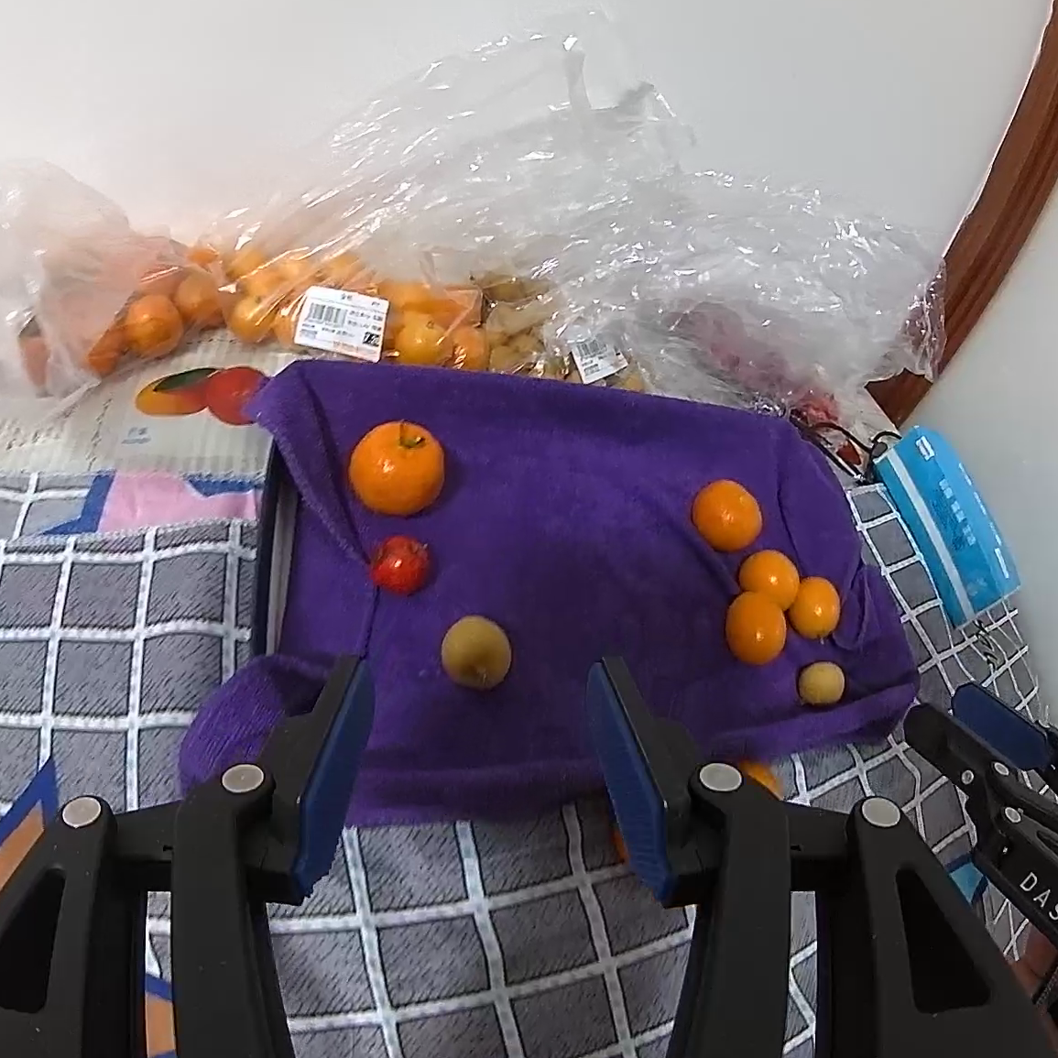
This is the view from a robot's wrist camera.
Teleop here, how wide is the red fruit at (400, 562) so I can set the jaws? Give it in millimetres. I'd say 24 millimetres.
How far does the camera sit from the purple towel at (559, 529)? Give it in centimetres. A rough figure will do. About 28 centimetres.
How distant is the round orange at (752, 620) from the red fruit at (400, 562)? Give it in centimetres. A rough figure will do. Straight line: 17 centimetres.
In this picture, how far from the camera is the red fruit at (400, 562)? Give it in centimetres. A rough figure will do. 23 centimetres, roughly.
